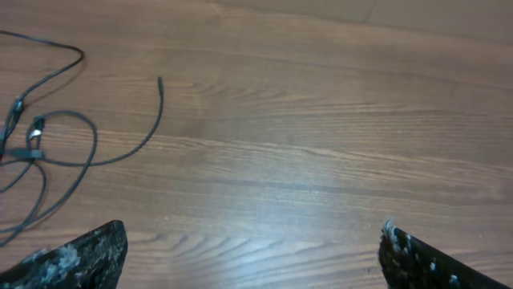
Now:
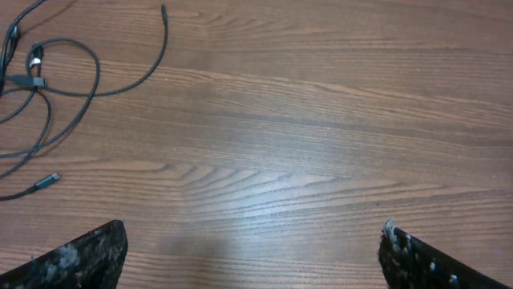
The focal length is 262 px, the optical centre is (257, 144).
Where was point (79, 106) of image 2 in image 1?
[74, 176]
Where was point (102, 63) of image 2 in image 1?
[99, 132]
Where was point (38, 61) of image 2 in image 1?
[39, 132]
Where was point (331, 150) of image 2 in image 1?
[320, 215]
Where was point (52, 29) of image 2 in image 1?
[55, 101]
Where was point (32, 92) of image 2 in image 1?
[29, 164]
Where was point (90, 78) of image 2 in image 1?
[87, 148]
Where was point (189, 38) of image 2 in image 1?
[183, 107]
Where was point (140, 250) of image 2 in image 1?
out of view
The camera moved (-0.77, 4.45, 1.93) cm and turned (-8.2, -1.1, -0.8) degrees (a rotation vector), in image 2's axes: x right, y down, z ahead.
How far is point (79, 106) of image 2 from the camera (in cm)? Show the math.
In image 1: (74, 176)
Lens distortion: small
With the camera's turn undone = (74, 176) rotated by (8.2, 1.1, 0.8) degrees = (82, 136)
Shift in y = 136 - 106 = 30 px
Pixels from centre = 136 - 144 = -8 px
Depth = (focal length * move down - pixels from centre * move ahead) / shift = (262 * 4.45 - (-8) * 1.93) / 30 = (1165.9 - (-15.44)) / 30 = 1181.34 / 30 = 39.4 cm
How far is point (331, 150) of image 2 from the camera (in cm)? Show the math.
In image 1: (320, 215)
Lens distortion: small
With the camera's turn undone = (320, 215) rotated by (8.2, 1.1, 0.8) degrees = (323, 177)
Shift in y = 177 - 150 = 27 px
Pixels from centre = 177 - 144 = 33 px
Depth = (focal length * move down - pixels from centre * move ahead) / shift = (262 * 4.45 - 33 * 1.93) / 27 = (1165.9 - 63.69) / 27 = 1102.21 / 27 = 40.8 cm
